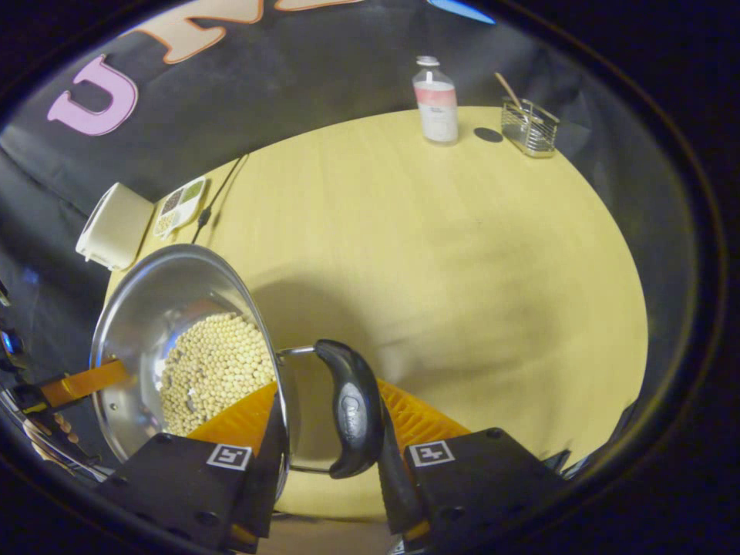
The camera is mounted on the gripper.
Query: Report the depth value at the spot at (x=512, y=257). Give it in mm. A rough figure will do. Answer in JSON.
Result: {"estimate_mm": 268}
Query: Which one is more distant from the lens: the wooden table located at (x=447, y=254) or the spot at (x=255, y=223)? Answer in JSON.
Result: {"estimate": "spot at (x=255, y=223)"}
Query: In terms of distance to the camera, which is greater: the spot at (x=148, y=238) or the spot at (x=379, y=322)? Answer in JSON.
Result: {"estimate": "spot at (x=148, y=238)"}
Query: Can you tell how much farther the camera is from the spot at (x=176, y=412) than from the spot at (x=425, y=412) (mm)? A rough figure will do. Answer in JSON.
Result: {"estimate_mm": 56}
